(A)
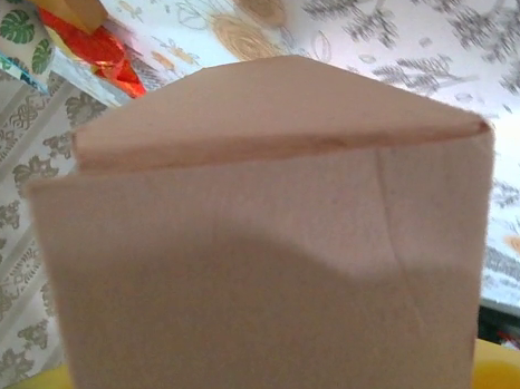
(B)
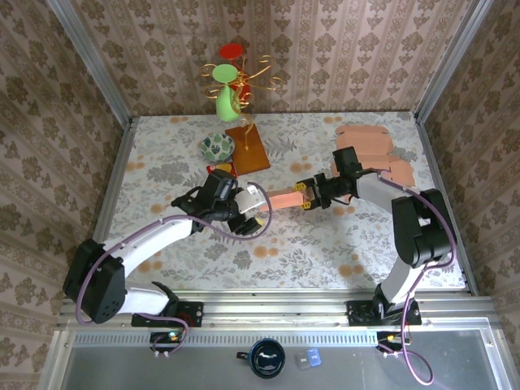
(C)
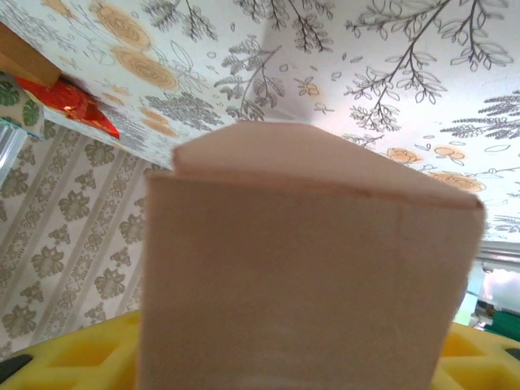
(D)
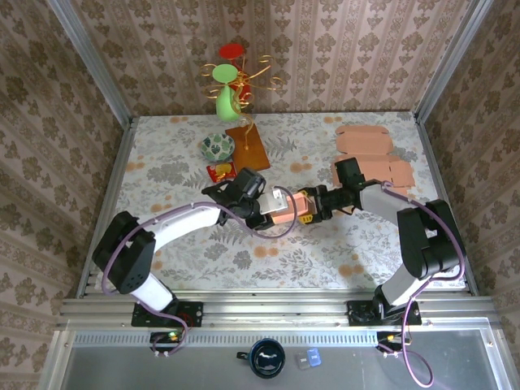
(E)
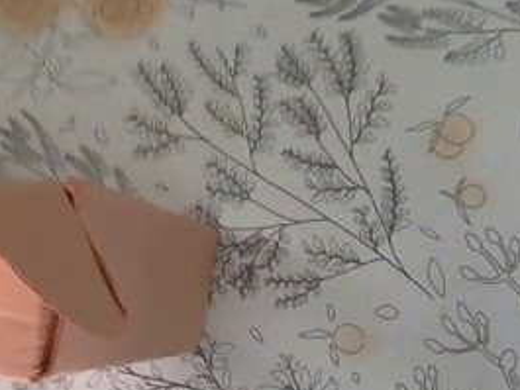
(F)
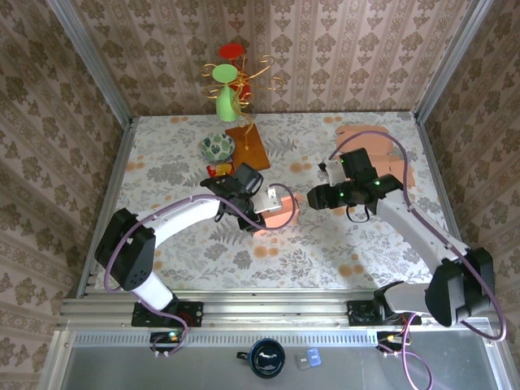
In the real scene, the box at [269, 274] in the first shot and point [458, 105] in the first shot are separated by thirteen centimetres, point to point.
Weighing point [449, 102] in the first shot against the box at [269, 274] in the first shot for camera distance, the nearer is the box at [269, 274] in the first shot.
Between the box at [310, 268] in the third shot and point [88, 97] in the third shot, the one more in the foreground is the box at [310, 268] in the third shot.
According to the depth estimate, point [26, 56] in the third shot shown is twenty-three centimetres from the camera.
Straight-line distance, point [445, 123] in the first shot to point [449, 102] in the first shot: twelve centimetres.
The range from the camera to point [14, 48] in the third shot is twenty-two centimetres.
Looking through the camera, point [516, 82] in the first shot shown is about twelve centimetres away.
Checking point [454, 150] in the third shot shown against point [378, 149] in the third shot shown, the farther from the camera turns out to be point [378, 149] in the third shot shown.
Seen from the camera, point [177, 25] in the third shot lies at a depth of fourteen centimetres.
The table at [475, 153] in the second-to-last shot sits twenty-four centimetres from the camera.
